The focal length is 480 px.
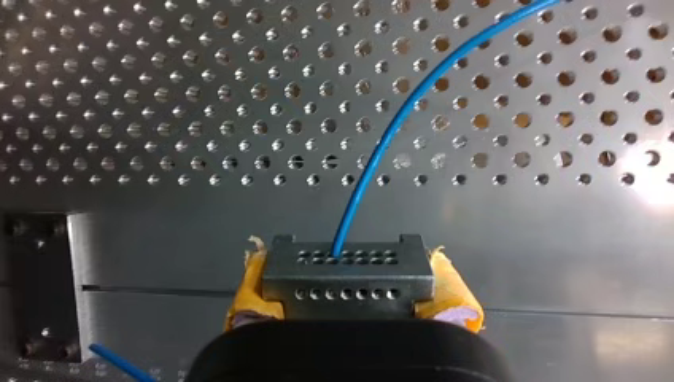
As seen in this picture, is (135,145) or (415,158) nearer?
(415,158)

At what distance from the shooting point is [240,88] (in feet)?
0.887

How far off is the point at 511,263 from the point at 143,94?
229 millimetres

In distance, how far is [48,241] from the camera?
1.001ft

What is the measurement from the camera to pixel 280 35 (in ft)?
0.859

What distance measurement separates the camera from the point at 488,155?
248 mm

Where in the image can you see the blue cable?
(396, 126)

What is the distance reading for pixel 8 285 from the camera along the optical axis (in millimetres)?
320

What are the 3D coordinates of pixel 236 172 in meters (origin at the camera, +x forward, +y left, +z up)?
(0.278, 0.060, 0.018)

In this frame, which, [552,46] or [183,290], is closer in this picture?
[552,46]

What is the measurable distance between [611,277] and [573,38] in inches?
4.73

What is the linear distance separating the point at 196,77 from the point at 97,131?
73mm

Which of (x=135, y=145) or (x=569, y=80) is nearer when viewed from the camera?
(x=569, y=80)

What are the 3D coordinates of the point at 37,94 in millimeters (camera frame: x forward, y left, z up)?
(297, 187, 68)

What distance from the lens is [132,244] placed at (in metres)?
0.298

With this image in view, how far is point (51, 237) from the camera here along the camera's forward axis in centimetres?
30.4

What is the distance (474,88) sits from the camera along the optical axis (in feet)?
0.802

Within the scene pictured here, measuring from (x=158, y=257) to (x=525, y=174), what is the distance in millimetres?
218
